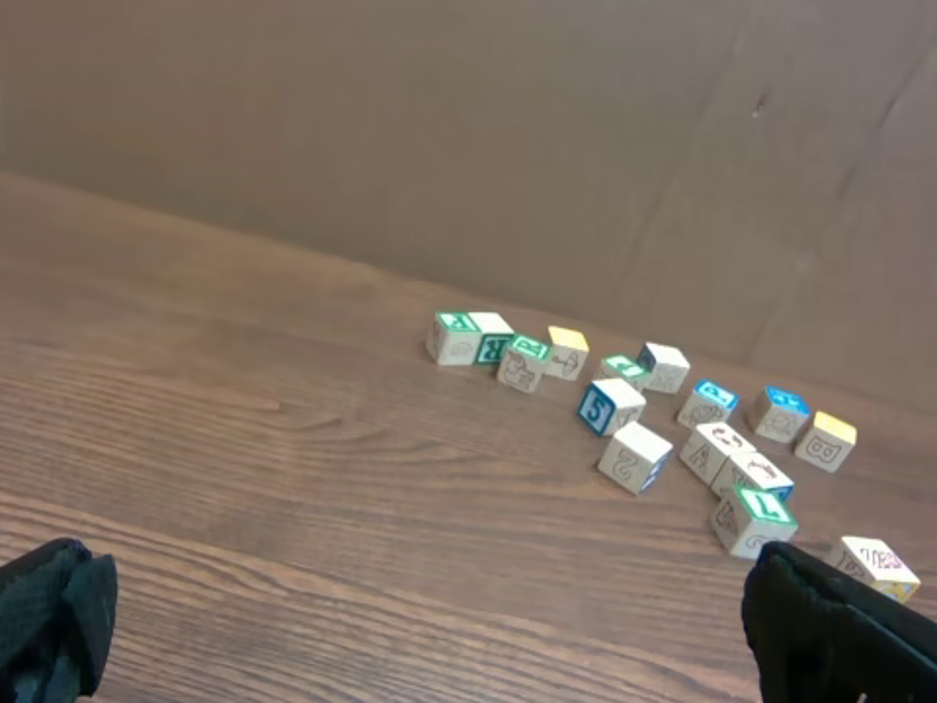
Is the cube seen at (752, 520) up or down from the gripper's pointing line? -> down
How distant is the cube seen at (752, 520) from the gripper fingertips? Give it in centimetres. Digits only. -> 34.0
